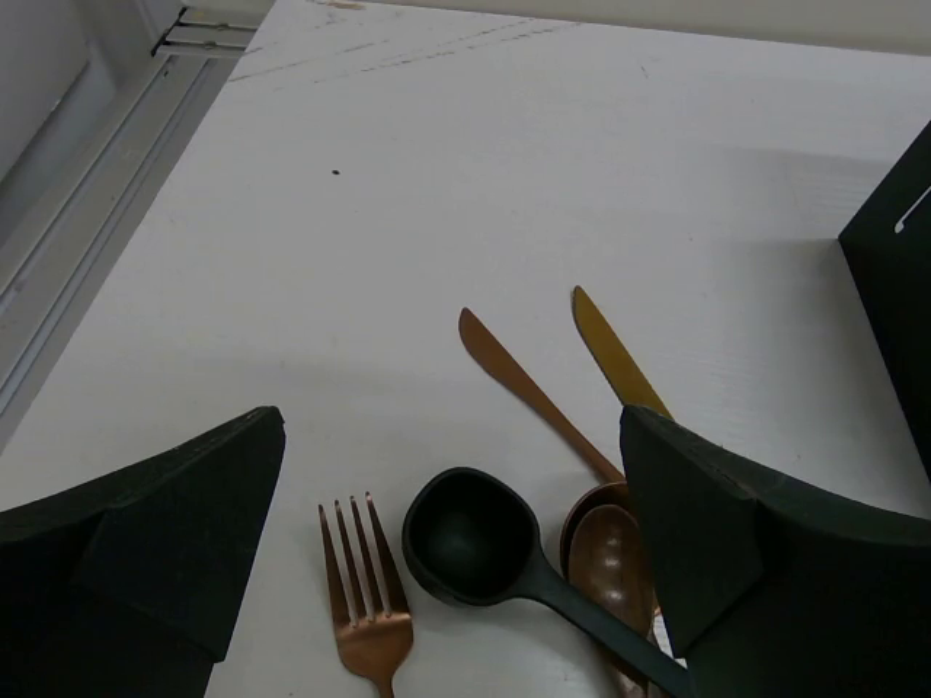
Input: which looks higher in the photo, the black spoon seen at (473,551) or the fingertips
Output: The fingertips are higher in the photo.
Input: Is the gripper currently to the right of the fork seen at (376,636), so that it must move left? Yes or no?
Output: Yes.
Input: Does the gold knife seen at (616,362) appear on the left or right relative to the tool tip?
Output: I'm going with right.
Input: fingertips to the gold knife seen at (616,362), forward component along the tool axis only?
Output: About 8.7 cm, forward only.
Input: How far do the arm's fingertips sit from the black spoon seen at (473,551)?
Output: Close to 7.5 cm.
